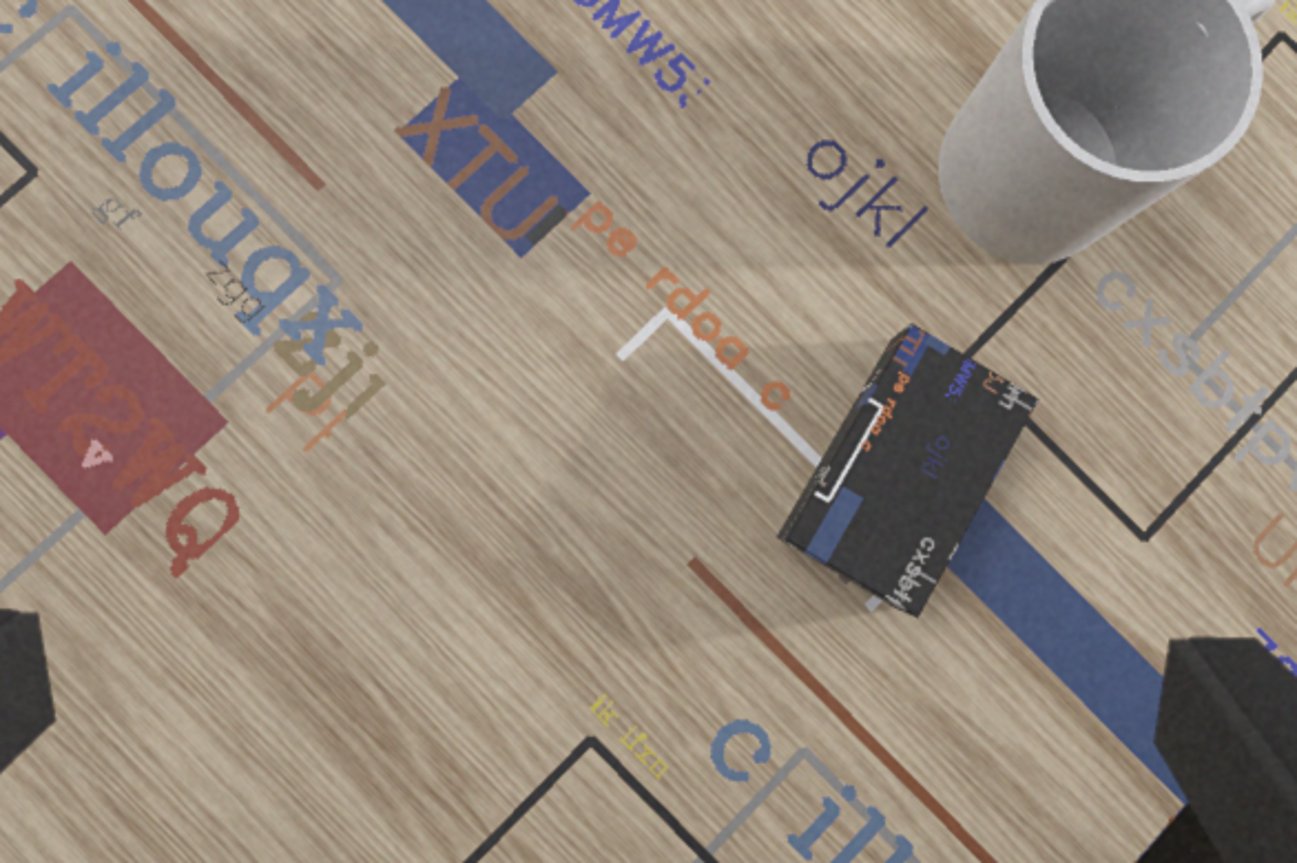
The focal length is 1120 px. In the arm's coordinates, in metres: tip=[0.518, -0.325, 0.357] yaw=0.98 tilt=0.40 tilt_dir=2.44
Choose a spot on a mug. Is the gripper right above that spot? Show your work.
Mug: pixel (1116, 89)
Where the gripper would land: (665, 553)
Gap right in the picture ≈ 0.154 m
Gap up in the picture ≈ 0.169 m
Picture right, in the arm's axes = (cos(yaw), sin(yaw)) = (cos(0.98), sin(0.98)) = (0.557, 0.830)
Picture up, in the arm's axes = (-sin(yaw), cos(yaw)) = (-0.830, 0.557)
Move = gap right × picture right + gap up × picture up = 0.154 × (0.557, 0.830) + 0.169 × (-0.830, 0.557) = (-0.054, 0.222) m
Goal = tip + move = (0.518, -0.325) + (-0.054, 0.222) = (0.464, -0.103) m
Distance to move = √((-0.054)² + 0.222²) = 0.228 m
Lined up (within 0.02 m)? 0.228 ≥ 0.02, so no
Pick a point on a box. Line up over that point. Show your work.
Box: pixel (908, 470)
Where the gripper would land: (665, 553)
Gap right in the picture ≈ 0.080 m
Gap up in the picture ≈ 0.030 m
Picture right, in the arm's axes = (cos(yaw), sin(yaw)) = (cos(0.98), sin(0.98)) = (0.557, 0.830)
Picture up, in the arm's axes = (-sin(yaw), cos(yaw)) = (-0.830, 0.557)
Move = gap right × picture right + gap up × picture up = 0.080 × (0.557, 0.830) + 0.030 × (-0.830, 0.557) = (0.020, 0.083) m
Goal = tip + move = (0.518, -0.325) + (0.020, 0.083) = (0.538, -0.242) m
Distance to move = √(0.020² + 0.083²) = 0.085 m
Already lined up (within 0.02 m)? 0.085 ≥ 0.02, so no
